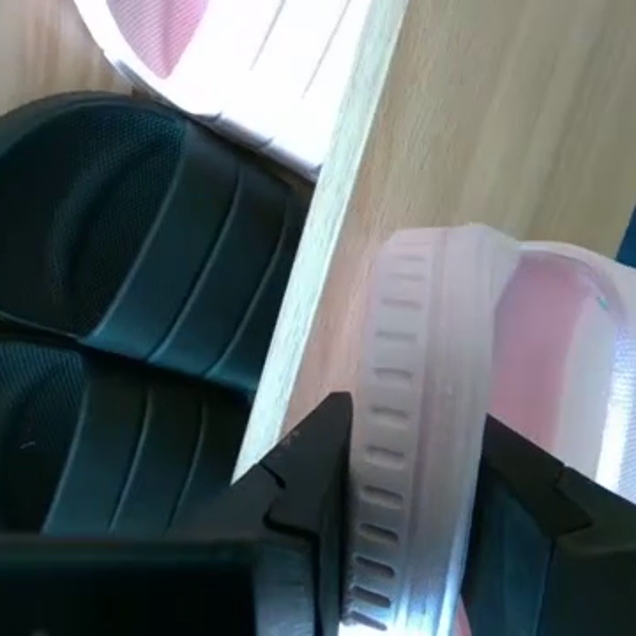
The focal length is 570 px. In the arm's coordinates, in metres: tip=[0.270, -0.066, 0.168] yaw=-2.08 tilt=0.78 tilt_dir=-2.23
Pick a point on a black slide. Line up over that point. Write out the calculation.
Black slide: pixel (117, 227)
Spot straight below the gripper: (73, 240)
Offset right in the image ≈ 0.016 m
Offset up in the image ≈ 0.003 m
Image right, in the arm's axes = (cos(yaw), sin(yaw)) = (cos(-2.08), sin(-2.08)) = (-0.487, -0.873)
Image up, in the arm's axes = (-sin(yaw), cos(yaw)) = (0.873, -0.487)
Move = offset right × image right + offset up × image up = 0.016 × (-0.487, -0.873) + 0.003 × (0.873, -0.487) = (-0.005, -0.015) m
New position = tip + move = (0.270, -0.066) + (-0.005, -0.015) = (0.265, -0.081) m
Length of the move = √((-0.005)² + (-0.015)²) = 0.016 m
Already lined up (within 0.02 m)? 0.016 < 0.02, so yes
